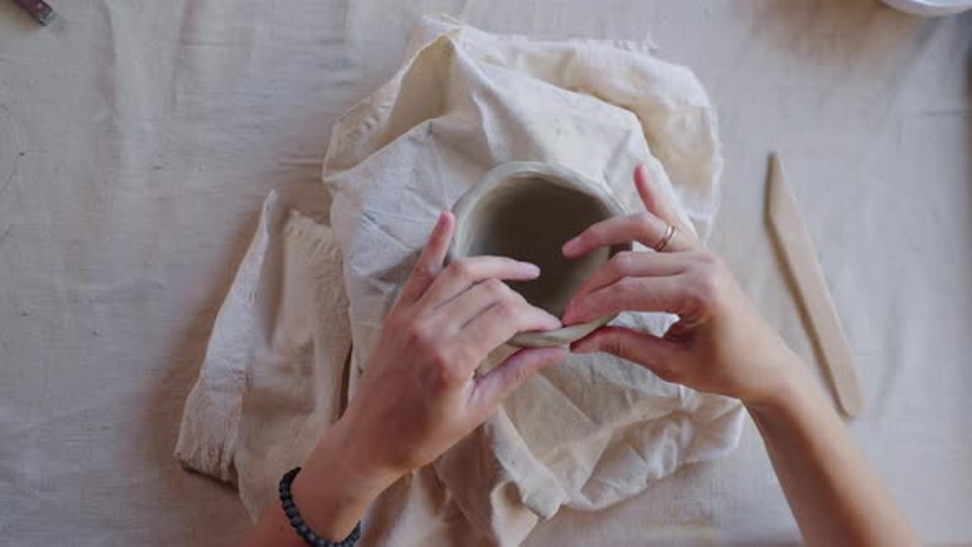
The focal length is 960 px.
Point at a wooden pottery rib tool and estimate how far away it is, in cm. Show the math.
Location: (813, 289)
Opposite edges: (770, 157), (855, 414)
Size in pixels = √((855 - 770)² + (414 - 157)²) = 271 px
Physical size ≈ 19.4 cm
Depth = focal length × physical size / size in pixels = 960 × 19.4 / 271 = 68.7 cm
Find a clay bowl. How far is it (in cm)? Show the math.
Location: (536, 234)
Opposite edges: (501, 165), (585, 335)
Size in pixels = √((585 - 501)² + (335 - 165)²) = 190 px
Physical size ≈ 10.9 cm
Depth = focal length × physical size / size in pixels = 960 × 10.9 / 190 = 55.1 cm
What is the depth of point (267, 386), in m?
0.65
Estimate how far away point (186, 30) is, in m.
0.76
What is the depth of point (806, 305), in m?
0.69
